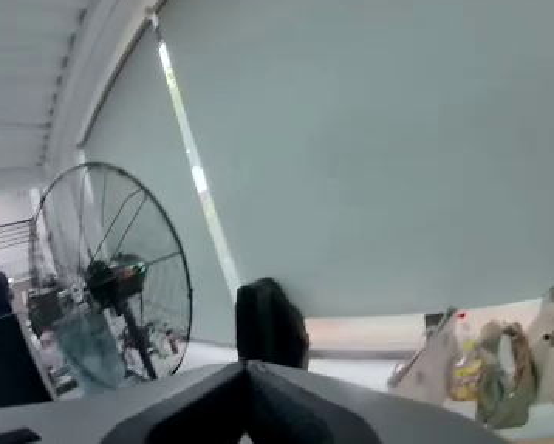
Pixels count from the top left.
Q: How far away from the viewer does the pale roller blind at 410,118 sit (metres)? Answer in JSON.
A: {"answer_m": 0.63}
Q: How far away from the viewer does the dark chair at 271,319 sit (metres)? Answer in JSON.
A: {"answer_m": 0.78}
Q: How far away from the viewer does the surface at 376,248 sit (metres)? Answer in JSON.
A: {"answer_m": 0.75}
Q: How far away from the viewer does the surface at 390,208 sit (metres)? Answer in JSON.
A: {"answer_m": 0.71}
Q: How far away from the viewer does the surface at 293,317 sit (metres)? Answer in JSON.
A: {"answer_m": 0.82}
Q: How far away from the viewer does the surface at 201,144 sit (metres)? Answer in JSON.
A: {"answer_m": 1.06}
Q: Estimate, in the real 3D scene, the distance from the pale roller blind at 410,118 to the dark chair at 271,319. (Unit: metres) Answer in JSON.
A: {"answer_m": 0.77}
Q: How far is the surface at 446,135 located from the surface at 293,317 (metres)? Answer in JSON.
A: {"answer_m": 0.76}
